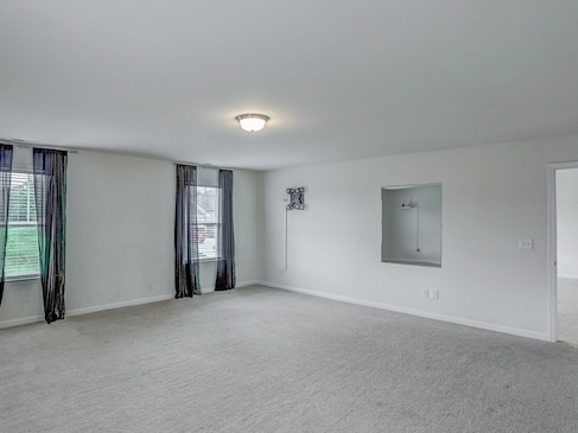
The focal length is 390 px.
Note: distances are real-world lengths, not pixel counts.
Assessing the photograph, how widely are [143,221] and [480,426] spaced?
494 cm

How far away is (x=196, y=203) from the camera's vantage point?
6.55 meters

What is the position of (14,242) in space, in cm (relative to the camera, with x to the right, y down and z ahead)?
(-344, 33, 459)

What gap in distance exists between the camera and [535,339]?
465cm

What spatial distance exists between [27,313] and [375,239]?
4908 millimetres

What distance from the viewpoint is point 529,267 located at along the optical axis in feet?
15.6

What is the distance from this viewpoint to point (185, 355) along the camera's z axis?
380cm

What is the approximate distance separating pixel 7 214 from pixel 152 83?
320 cm

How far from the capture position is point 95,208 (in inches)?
210

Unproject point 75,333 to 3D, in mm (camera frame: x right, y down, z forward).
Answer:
(-2486, 1364, 4339)

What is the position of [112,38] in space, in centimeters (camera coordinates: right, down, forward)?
(-94, -95, 197)

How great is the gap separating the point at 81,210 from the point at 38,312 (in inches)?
56.4

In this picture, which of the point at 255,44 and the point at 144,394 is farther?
the point at 144,394

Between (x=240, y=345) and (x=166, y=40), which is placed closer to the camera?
(x=166, y=40)

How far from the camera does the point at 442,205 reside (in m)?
5.48

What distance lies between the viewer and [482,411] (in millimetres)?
2914

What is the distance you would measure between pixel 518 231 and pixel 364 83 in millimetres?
3166

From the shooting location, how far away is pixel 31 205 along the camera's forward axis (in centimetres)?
471

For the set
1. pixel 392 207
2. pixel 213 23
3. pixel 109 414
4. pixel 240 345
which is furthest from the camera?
pixel 392 207

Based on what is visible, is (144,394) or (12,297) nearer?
(144,394)

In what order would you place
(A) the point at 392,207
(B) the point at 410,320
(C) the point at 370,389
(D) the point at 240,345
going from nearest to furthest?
(C) the point at 370,389
(D) the point at 240,345
(B) the point at 410,320
(A) the point at 392,207

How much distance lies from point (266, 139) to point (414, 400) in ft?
9.92

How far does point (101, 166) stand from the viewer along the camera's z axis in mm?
5394
